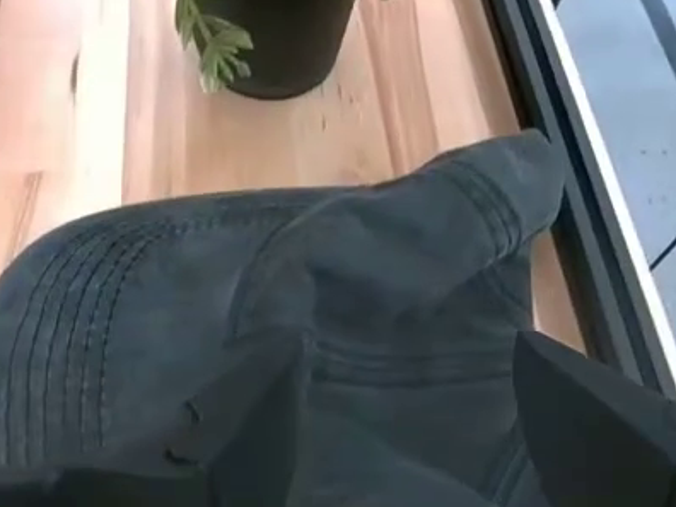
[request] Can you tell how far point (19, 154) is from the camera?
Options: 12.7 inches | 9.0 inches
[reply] 9.0 inches
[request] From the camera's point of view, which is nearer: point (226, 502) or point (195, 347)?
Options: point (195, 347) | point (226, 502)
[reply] point (226, 502)
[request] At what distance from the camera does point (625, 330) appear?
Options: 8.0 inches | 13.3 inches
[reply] 8.0 inches
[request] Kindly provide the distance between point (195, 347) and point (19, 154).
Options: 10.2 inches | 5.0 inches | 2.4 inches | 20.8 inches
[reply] 5.0 inches
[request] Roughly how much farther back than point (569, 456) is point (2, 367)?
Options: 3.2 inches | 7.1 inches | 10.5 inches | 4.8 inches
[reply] 3.2 inches
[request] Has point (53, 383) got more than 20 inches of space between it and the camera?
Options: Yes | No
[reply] No
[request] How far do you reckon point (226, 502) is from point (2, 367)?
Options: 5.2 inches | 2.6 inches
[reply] 5.2 inches
